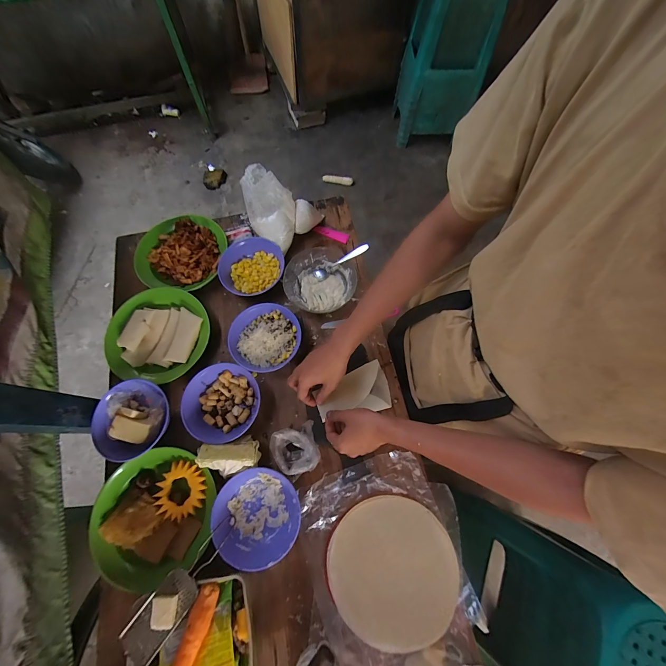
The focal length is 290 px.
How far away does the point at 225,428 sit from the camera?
1.914 feet

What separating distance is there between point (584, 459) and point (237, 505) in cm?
53.8

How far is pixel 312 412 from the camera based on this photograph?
23.43 inches

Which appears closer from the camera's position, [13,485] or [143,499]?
[143,499]

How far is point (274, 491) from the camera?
550 millimetres

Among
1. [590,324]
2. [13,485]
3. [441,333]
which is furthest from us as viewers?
[13,485]

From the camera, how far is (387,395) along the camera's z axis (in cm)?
60.0

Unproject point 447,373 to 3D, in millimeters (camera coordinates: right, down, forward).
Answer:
(172, 61, 443)

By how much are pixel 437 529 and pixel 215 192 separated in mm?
2583

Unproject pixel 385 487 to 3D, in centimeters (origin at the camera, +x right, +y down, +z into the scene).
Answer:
(9.7, 28.5, 54.2)

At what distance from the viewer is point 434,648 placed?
1.495 ft

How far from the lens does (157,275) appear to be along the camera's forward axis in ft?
2.41

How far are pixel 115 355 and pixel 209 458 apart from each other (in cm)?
32.7

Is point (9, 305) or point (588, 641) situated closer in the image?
point (588, 641)

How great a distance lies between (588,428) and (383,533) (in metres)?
0.41

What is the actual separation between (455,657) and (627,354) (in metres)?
0.53

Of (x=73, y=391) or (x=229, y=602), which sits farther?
(x=73, y=391)

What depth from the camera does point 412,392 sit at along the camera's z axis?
547 millimetres

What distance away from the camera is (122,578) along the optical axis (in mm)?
488

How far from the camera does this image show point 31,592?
2.127 ft

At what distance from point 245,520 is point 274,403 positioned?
0.21m

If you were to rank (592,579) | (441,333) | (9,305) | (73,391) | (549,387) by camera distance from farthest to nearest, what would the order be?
1. (73,391)
2. (9,305)
3. (592,579)
4. (441,333)
5. (549,387)

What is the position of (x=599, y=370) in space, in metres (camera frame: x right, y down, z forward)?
(0.194, 0.027, 0.214)
